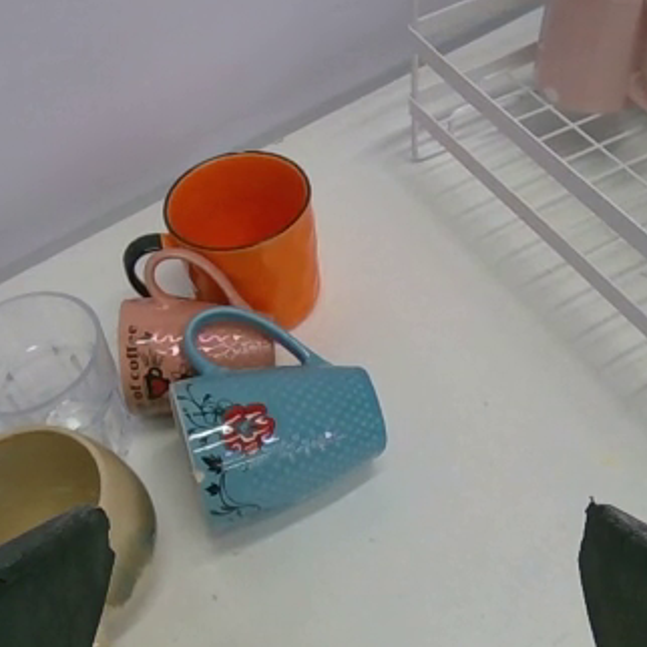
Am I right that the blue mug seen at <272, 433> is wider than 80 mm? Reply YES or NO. YES
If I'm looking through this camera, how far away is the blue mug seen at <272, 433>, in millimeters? ~393 mm
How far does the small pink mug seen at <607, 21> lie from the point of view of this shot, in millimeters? ~487 mm
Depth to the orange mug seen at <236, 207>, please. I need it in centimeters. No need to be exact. ~51 cm
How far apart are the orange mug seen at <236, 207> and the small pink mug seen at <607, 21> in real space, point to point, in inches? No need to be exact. ~10 in
